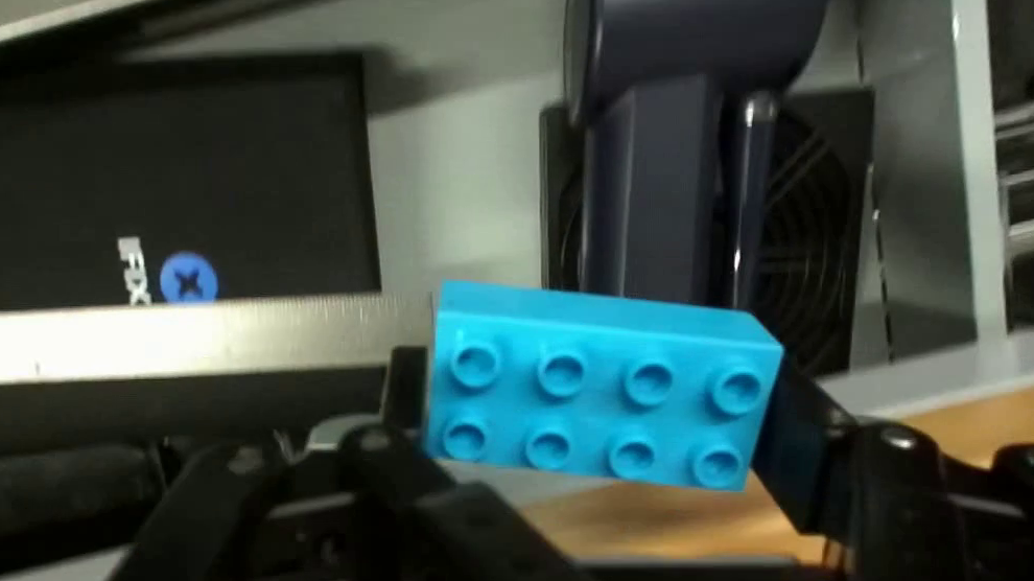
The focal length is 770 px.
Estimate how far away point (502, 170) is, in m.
0.307
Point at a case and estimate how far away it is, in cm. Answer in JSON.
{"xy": [91, 162], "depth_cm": 27.1}
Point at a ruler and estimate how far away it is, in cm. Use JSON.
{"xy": [267, 337], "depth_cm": 28.3}
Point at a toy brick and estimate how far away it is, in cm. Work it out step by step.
Location: (597, 392)
Endpoints: (430, 367), (768, 405)
Apparent span = √((768 - 430)² + (405 - 367)²) = 340 px
Real span ≈ 6.5 cm
Distance = focal length · real span / apparent span = 770 · 6.5 / 340 = 14.7 cm
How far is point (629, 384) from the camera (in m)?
0.142
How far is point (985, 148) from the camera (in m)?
0.262
